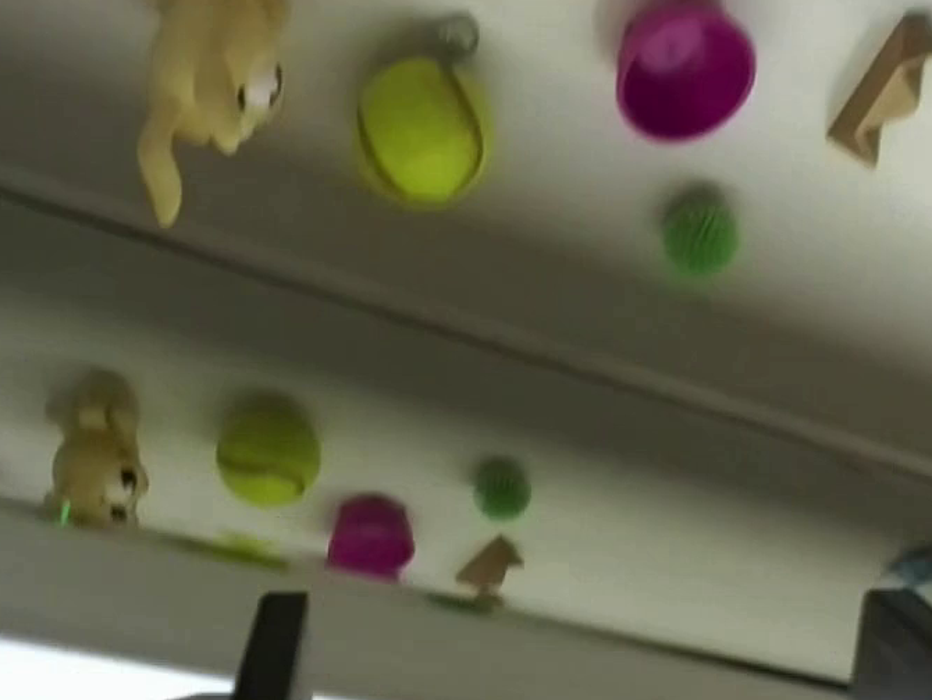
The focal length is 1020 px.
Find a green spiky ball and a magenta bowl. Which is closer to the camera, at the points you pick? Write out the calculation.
Green spiky ball: pixel (699, 233), depth ≈ 52.3 cm
Magenta bowl: pixel (685, 74), depth ≈ 44.5 cm
Comparison: 44.5 < 52.3
Answer: magenta bowl
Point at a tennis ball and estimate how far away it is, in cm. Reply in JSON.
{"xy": [422, 132], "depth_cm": 43.5}
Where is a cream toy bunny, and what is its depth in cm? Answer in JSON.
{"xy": [219, 66], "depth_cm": 36.8}
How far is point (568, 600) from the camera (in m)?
0.782
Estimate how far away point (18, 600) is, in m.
0.332
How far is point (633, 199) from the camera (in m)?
0.522
